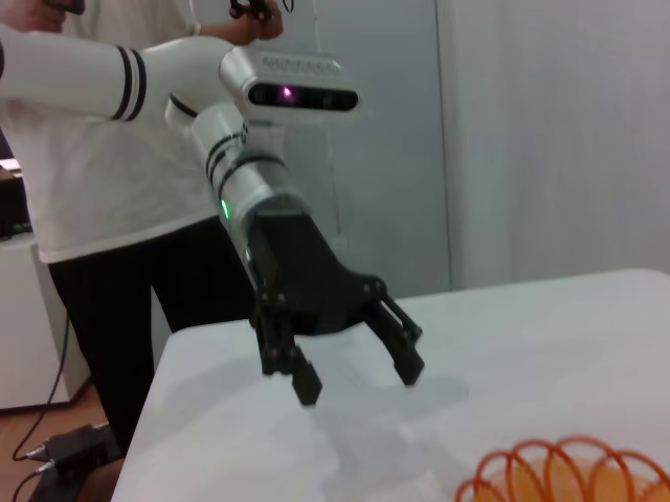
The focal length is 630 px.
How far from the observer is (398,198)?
2.083m

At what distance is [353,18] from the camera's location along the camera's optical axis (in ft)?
6.319

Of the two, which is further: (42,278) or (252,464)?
(42,278)

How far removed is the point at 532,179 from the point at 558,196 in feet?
0.402

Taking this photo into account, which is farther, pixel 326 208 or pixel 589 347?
pixel 326 208

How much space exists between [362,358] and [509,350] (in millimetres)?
142

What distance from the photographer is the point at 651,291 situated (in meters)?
0.737

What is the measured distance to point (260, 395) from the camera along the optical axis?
0.566 metres

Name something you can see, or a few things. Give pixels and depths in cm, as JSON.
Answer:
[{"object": "white shirt", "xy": [126, 178], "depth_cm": 117.2}]

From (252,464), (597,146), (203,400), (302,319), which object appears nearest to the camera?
(302,319)

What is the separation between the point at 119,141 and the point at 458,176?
109.1 centimetres

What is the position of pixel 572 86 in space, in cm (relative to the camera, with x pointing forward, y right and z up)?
(123.8, 44.5, 32.3)

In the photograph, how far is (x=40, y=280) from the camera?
1962 mm

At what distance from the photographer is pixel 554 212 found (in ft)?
4.522

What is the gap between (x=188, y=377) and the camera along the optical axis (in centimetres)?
61.2

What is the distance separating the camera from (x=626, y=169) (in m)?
1.102

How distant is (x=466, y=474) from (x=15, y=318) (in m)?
1.901

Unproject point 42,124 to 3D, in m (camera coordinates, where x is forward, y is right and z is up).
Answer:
(1.077, -0.504, 0.216)
